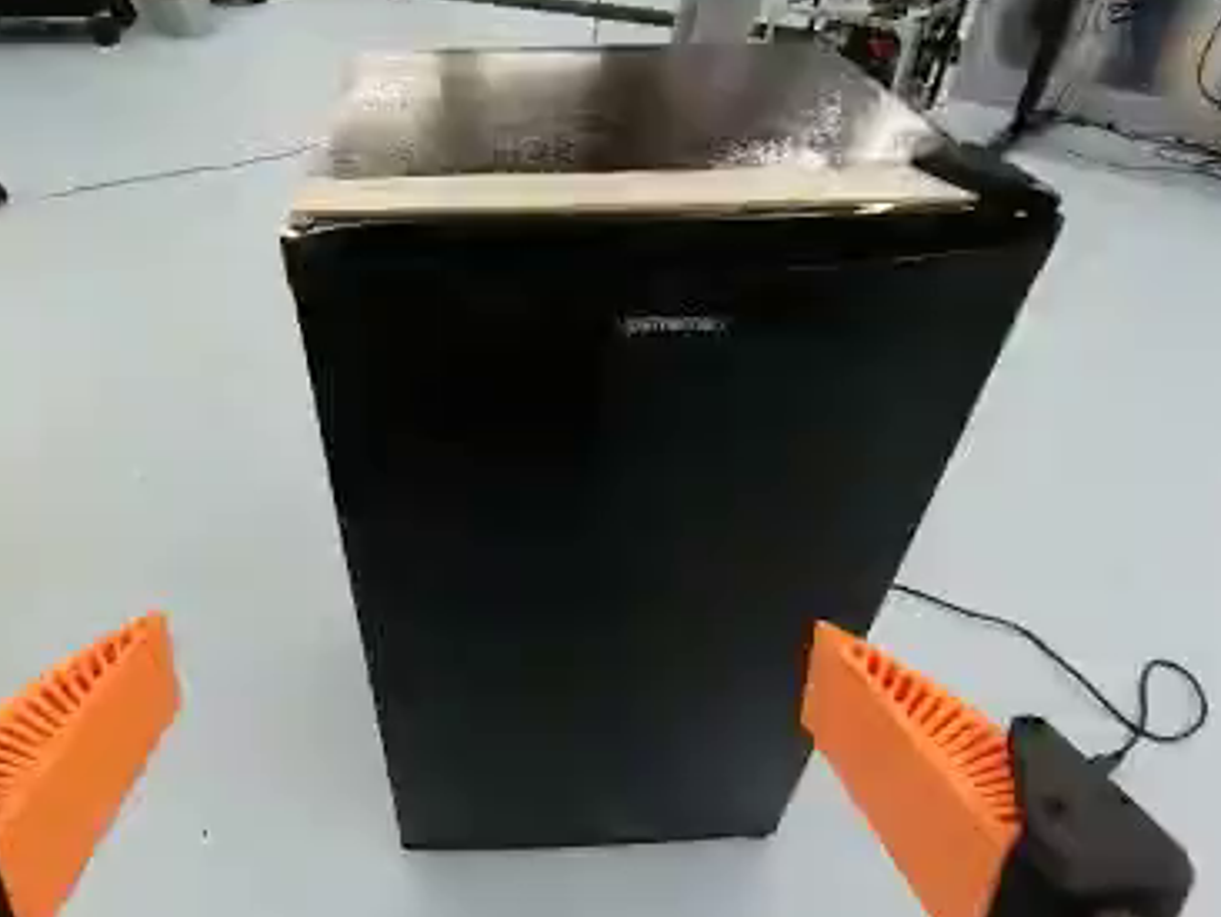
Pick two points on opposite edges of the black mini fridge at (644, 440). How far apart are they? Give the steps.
Real span ≈ 45.8 cm
Edges: (325, 462), (967, 419)
Apparent span = sqrt((967 - 325)^2 + (462 - 419)^2) = 643 px
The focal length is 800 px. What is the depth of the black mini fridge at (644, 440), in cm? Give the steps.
Distance from the camera = focal length * real span / apparent span = 800 * 45.8 / 643 = 57.0 cm
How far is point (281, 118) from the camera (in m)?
3.185
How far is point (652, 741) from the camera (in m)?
0.833
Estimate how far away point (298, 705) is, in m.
1.128
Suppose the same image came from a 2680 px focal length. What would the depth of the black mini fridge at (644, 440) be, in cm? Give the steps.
Distance from the camera = focal length * real span / apparent span = 2680 * 45.8 / 643 = 190.9 cm
